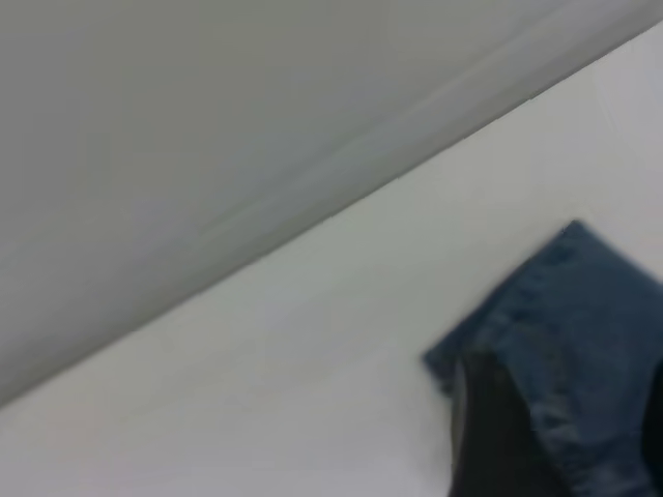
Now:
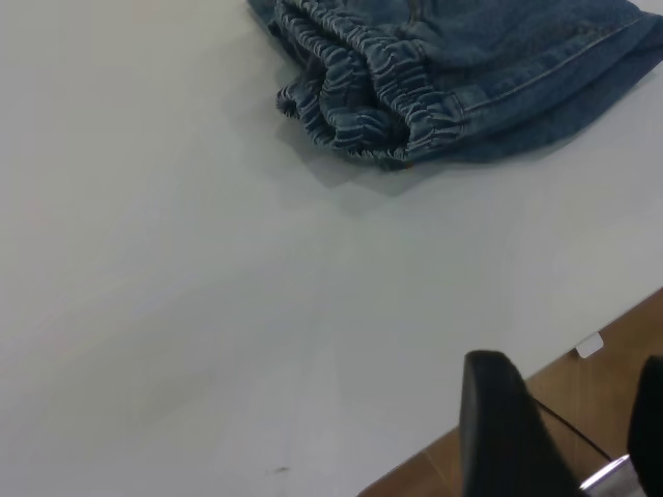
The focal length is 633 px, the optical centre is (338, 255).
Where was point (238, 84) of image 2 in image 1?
[423, 433]
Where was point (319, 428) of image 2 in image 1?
out of view
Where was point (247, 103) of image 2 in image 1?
[432, 451]
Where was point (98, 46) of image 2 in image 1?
[318, 406]
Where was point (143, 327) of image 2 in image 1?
out of view
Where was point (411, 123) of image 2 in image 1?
out of view
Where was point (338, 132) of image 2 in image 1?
out of view
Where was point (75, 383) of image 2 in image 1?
out of view
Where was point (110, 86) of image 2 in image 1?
[329, 442]
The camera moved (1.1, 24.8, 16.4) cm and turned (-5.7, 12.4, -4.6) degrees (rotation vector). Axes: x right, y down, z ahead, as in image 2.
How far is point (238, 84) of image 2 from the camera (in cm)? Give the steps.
Same point in image 1: (423, 433)
Lens distortion: small
Corrected for the turn = (423, 433) rotated by (5.7, -12.4, 4.6) degrees = (273, 367)
Parallax in y = 367 - 84 = 283 px
Pixels from centre = 367 - 255 = 112 px
Depth = (focal length × move down - pixels from centre × move ahead) / parallax = (633 × 24.8 - 112 × 16.4) / 283 = (15698.4 - 1836.8) / 283 = 13861.6 / 283 = 49.0 cm
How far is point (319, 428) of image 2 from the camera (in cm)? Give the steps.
Same point in image 1: out of view, so can't triangulate
Estimated depth ≈ 39.6 cm
